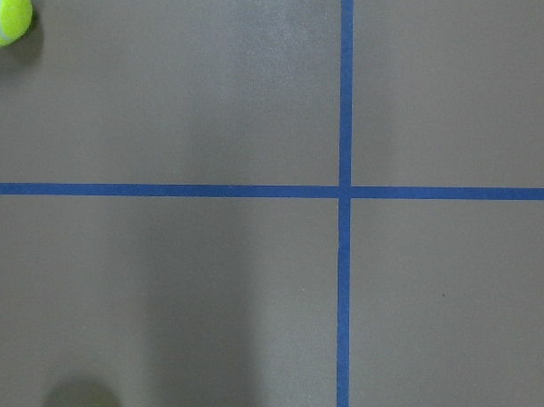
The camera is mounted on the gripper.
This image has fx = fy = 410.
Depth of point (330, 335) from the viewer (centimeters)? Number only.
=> 34.6
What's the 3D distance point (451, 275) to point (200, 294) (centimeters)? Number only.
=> 21.0
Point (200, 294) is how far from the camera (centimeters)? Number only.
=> 34.9
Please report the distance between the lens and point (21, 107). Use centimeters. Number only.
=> 35.5
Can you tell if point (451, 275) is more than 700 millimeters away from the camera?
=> no
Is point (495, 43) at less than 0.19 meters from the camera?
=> no
